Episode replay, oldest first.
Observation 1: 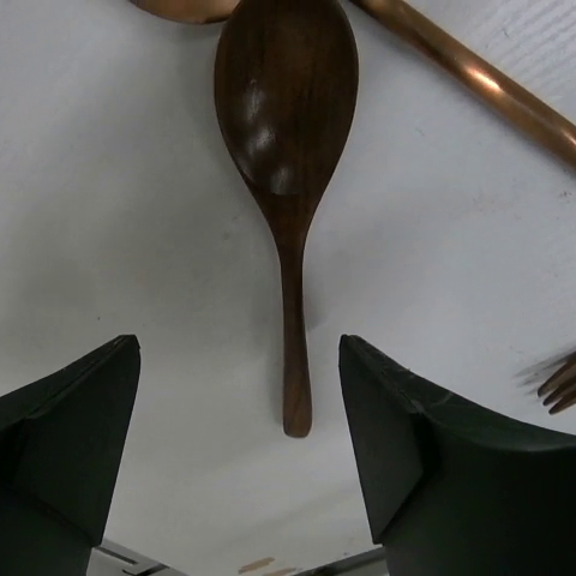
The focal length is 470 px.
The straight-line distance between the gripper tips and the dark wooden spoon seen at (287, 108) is 7.5 cm.
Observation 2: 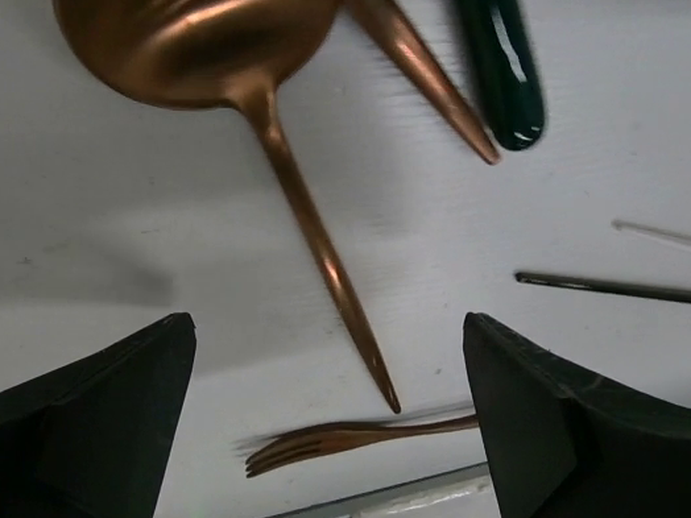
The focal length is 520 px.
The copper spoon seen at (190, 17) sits 8.7 cm from the gripper's fingertips.
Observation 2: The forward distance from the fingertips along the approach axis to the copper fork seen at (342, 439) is 0.6 cm.
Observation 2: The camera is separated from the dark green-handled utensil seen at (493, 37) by 11.5 cm.
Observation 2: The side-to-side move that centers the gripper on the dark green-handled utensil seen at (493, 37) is 3.9 cm to the right.
